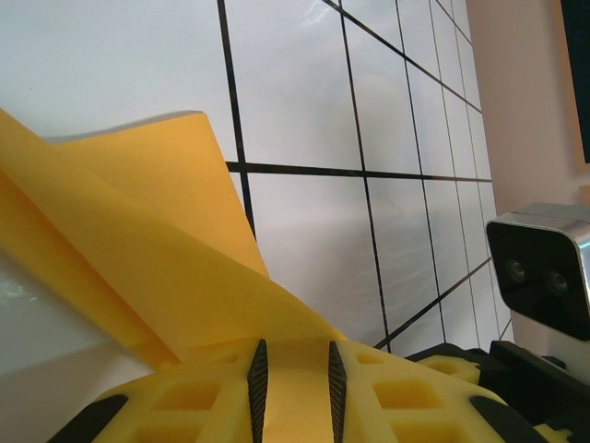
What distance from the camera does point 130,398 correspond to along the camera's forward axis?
6.3 centimetres

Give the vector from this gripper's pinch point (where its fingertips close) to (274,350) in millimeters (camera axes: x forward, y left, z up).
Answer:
(8, 7, -1)

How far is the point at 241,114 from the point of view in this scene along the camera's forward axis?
14.4 cm

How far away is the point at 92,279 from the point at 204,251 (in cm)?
2.8

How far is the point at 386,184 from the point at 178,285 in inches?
7.01

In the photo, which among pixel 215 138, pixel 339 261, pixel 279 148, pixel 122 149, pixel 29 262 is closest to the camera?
pixel 29 262

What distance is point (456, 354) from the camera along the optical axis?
16.1 cm

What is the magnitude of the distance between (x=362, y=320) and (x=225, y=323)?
0.383 ft

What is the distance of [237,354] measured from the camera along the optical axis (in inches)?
3.18

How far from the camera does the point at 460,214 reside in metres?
0.377

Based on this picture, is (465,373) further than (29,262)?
Yes

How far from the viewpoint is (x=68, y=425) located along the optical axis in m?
0.056

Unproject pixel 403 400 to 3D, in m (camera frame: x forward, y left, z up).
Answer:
(0.072, -0.022, -0.035)

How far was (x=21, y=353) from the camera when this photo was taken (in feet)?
0.267

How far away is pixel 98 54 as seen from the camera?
102mm

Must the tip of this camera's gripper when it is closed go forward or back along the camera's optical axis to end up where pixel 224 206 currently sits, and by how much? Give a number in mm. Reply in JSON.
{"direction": "forward", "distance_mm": 34}

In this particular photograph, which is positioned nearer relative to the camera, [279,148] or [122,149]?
[122,149]

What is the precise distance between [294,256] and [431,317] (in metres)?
0.171

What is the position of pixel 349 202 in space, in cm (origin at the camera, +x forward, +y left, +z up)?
(20.2, -3.1, 1.2)

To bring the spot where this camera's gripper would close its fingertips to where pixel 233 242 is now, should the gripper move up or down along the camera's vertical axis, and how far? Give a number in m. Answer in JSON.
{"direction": "up", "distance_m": 0.028}

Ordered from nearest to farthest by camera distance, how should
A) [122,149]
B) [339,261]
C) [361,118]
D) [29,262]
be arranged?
[29,262] → [122,149] → [339,261] → [361,118]

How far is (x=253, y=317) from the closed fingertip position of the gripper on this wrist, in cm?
1.6

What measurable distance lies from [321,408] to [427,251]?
0.646 feet

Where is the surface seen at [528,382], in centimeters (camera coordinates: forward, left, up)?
(14.4, -9.4, -6.3)

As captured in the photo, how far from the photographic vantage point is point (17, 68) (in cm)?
8.7

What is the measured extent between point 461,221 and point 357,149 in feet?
0.696

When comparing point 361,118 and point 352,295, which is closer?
point 352,295
